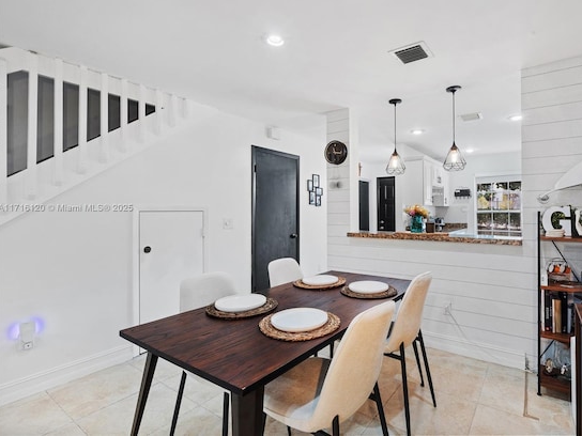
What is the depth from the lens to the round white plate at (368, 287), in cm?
214.6
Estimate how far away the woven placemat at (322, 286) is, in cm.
227.9
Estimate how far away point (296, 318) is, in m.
1.53
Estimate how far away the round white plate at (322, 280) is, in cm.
235.4
